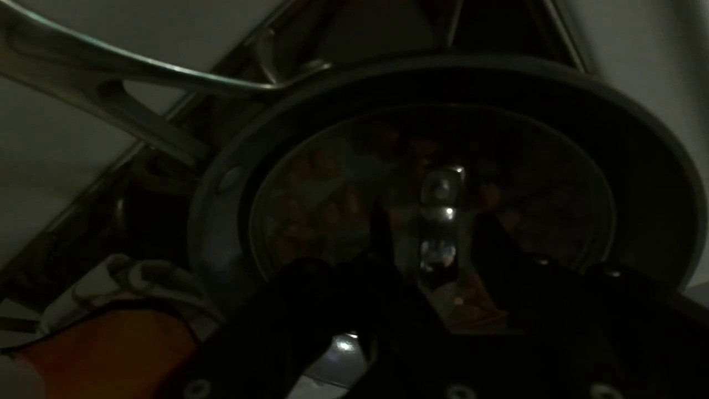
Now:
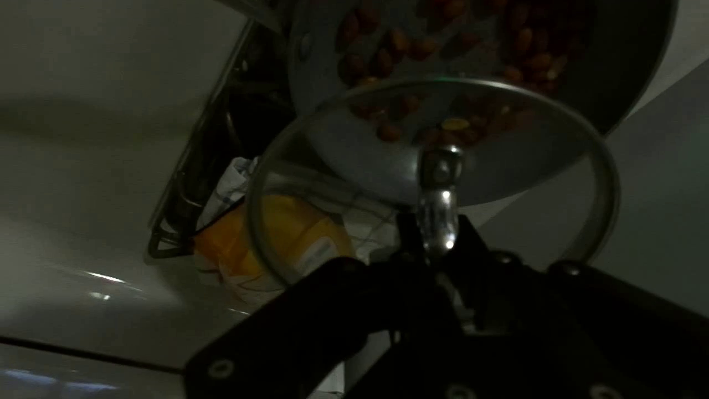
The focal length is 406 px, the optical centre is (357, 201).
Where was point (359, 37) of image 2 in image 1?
[305, 181]
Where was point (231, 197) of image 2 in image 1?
[94, 301]
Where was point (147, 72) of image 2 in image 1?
[29, 114]
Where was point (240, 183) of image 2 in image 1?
[109, 289]
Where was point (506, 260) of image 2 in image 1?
on the gripper
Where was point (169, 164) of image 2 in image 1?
[38, 221]
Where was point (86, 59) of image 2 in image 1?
out of view
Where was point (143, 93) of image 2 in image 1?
[19, 135]
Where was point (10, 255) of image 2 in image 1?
out of view
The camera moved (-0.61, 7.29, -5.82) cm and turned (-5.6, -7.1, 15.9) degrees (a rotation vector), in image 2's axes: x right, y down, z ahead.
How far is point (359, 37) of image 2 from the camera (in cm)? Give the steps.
Same point in image 1: (305, 181)
Lens distortion: small
With the camera's turn undone = (305, 181) rotated by (5.6, 7.1, -15.9) degrees = (346, 150)
Parallax in y = 150 - 37 = 113 px
Pixels from centre = 150 - 201 = -51 px
Depth = (focal length · move down - pixels from centre · move ahead) / parallax = (406 · 7.29 - (-51) · (-5.82)) / 113 = (2959.74 - 296.82) / 113 = 2662.92 / 113 = 23.6 cm
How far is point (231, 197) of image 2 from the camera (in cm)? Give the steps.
Same point in image 1: (94, 301)
Lens distortion: small
With the camera's turn undone = (94, 301) rotated by (5.6, 7.1, -15.9) degrees = (193, 311)
Parallax in y = 311 - 197 = 114 px
Pixels from centre = 311 - 201 = 110 px
Depth = (focal length · move down - pixels from centre · move ahead) / parallax = (406 · 7.29 - 110 · (-5.82)) / 114 = (2959.74 - (-640.2)) / 114 = 3599.94 / 114 = 31.6 cm
